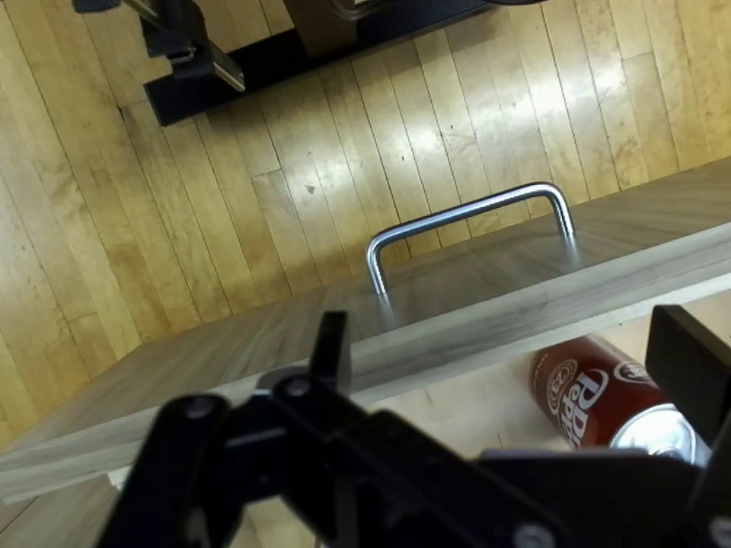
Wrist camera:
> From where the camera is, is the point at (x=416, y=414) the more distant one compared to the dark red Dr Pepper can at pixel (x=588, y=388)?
yep
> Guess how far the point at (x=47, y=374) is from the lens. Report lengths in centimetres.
approx. 102.4 cm
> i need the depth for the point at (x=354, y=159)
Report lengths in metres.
approx. 0.977 m
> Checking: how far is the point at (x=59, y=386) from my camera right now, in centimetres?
approx. 102.5 cm
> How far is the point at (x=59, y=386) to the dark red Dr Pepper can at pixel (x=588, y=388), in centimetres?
approx. 101.3 cm
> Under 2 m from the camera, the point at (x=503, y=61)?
yep
